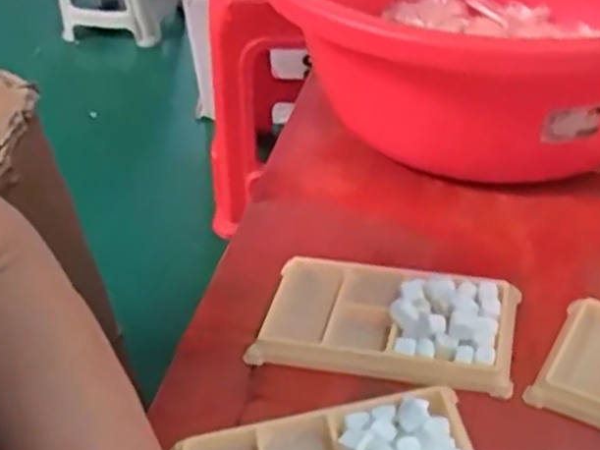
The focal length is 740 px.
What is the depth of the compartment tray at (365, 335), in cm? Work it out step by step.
Opposite edges: (268, 308), (513, 341)
Physical size ≈ 13.4 cm
Size in pixels = √((513 - 268)² + (341 - 308)²) = 247 px
Distance = focal length · physical size / size in pixels = 740 · 13.4 / 247 = 40.1 cm
